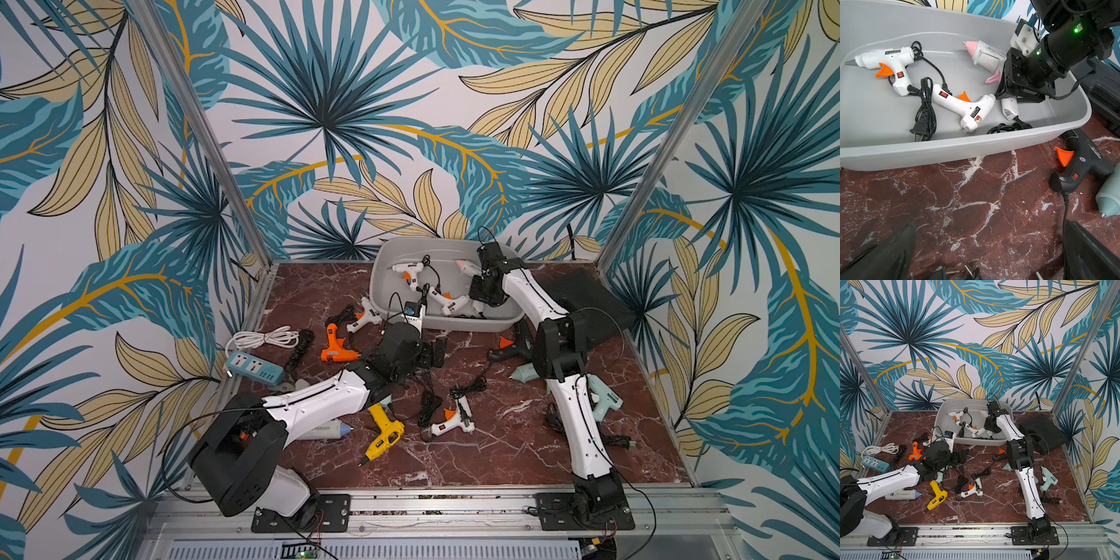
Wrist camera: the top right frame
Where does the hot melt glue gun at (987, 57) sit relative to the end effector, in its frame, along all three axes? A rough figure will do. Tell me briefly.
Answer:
0 in to the left, 3 in up and 13 in forward.
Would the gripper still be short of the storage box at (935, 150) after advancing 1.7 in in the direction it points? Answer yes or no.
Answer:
Yes
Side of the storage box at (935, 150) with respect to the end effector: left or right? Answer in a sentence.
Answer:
I'd say left.
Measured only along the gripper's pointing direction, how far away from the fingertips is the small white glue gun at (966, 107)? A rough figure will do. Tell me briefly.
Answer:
Approx. 9 in.
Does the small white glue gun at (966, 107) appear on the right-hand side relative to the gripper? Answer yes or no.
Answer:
No
